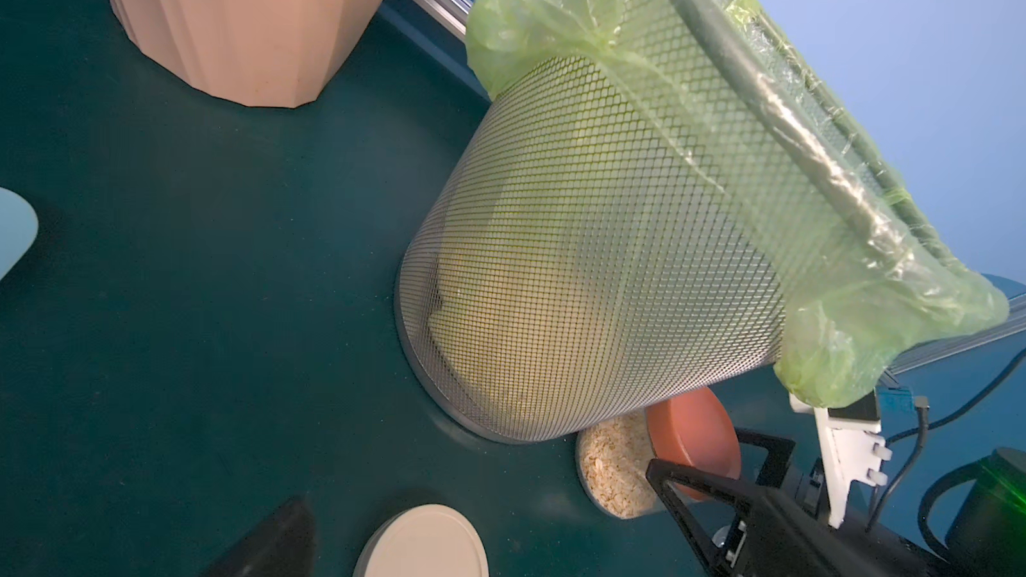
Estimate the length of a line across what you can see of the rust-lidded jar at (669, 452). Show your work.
Real span ≈ 12.2 cm
Edge pixels: (582, 483), (734, 429)
Span in pixels = √((734 − 582)² + (483 − 429)²) = 161 px
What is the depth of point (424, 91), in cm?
47.9
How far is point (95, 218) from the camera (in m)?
0.246
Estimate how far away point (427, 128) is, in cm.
45.2
